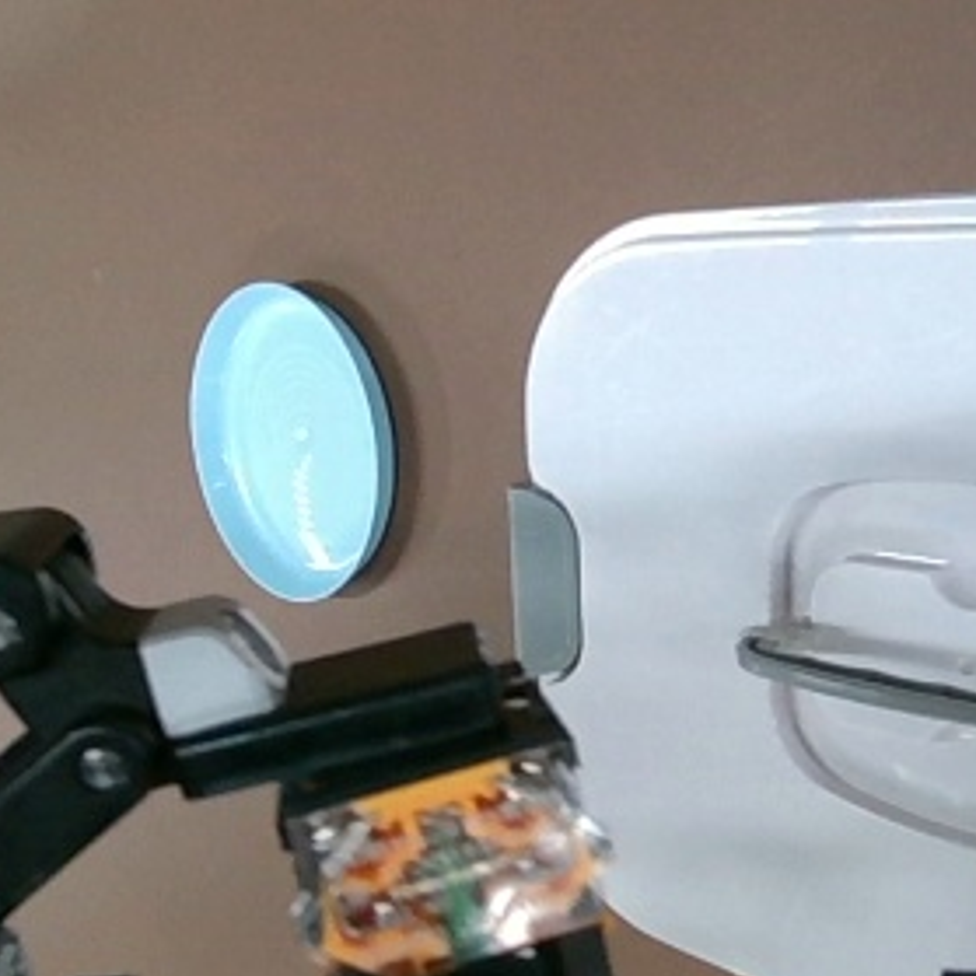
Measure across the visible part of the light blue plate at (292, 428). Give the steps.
Physical span ~ 18.0 cm
Edge pixels: (292, 288), (292, 599)
Span in the image = 599 - 288 = 311 px
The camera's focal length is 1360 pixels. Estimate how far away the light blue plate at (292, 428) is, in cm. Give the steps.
Distance = focal length * physical span / span in the image = 1360 * 18.0 / 311 = 78.7 cm
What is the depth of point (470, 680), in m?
0.217
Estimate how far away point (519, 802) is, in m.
0.211
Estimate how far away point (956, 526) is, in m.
0.350
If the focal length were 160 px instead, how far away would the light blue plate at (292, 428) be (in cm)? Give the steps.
Distance = focal length * physical span / span in the image = 160 * 18.0 / 311 = 9.3 cm
